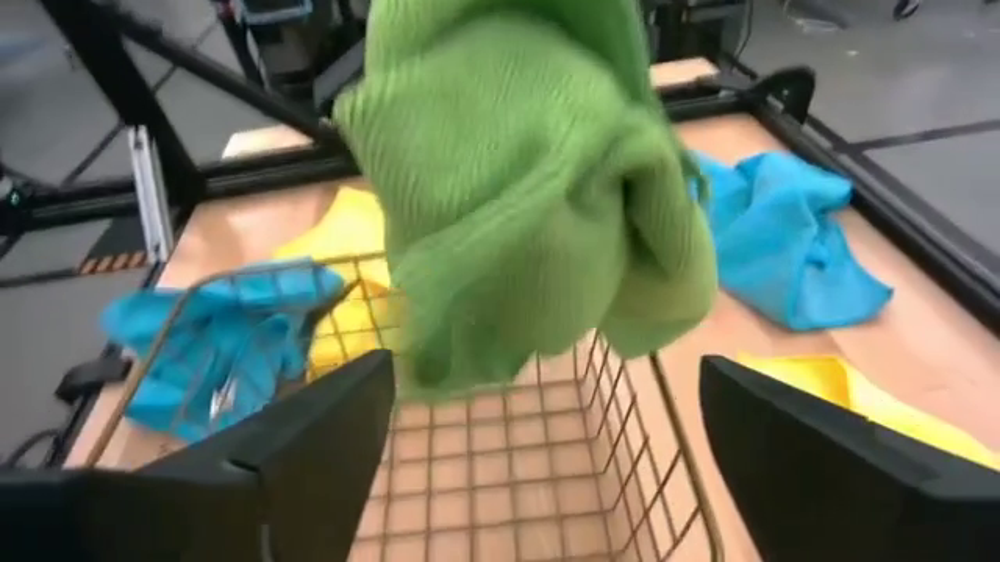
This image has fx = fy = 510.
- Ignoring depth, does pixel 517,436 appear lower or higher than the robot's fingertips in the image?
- In the image, pixel 517,436 appears lower than the robot's fingertips.
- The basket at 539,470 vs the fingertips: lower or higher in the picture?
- In the picture, the basket at 539,470 appears lower than the fingertips.
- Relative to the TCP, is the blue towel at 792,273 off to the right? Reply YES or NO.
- YES
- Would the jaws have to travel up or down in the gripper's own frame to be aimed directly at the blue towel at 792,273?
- For pointing at the blue towel at 792,273, the required vertical shift in the tool frame is down.
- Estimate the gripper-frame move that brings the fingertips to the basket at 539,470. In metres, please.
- The TCP reaches the basket at 539,470 after a tool-frame translation of 0.013 m to the right, 0.183 m down and 0.180 m forward.
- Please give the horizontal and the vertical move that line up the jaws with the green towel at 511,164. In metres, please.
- Roughly 0.009 m to the left and 0.041 m up.
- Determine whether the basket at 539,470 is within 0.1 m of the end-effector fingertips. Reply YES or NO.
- NO
